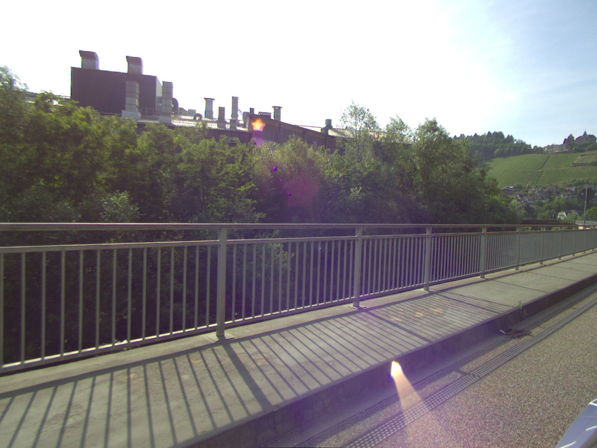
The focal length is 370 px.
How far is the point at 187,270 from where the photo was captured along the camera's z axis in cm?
2003

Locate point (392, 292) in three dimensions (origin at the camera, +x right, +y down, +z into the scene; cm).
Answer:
(597, 417, 2342)

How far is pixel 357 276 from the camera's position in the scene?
1214 inches

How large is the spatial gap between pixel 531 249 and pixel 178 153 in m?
22.0

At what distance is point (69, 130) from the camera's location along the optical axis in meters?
18.4

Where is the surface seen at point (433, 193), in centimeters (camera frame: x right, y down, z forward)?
(1505, -331, 4092)

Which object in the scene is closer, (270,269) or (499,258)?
(499,258)

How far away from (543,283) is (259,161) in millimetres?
21882

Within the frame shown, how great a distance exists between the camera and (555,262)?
11655 mm

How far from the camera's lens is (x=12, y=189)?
16287 millimetres

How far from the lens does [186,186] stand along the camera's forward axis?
823 inches

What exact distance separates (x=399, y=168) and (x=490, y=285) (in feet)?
121

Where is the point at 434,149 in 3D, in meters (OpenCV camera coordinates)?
(15.10, -7.98, 40.84)

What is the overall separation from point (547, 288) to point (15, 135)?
20939 millimetres

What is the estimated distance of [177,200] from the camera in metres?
20.5

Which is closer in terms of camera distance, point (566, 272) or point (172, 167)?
point (566, 272)

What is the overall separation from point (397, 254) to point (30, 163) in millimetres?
23224

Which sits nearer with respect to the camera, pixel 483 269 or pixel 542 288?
pixel 542 288

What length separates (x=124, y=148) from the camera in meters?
23.0

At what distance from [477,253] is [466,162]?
147 ft

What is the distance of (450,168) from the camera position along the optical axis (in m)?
41.3

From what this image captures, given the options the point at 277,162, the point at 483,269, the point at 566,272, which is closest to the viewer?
the point at 483,269

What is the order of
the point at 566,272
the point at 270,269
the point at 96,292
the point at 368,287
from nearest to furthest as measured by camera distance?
the point at 566,272 → the point at 96,292 → the point at 270,269 → the point at 368,287
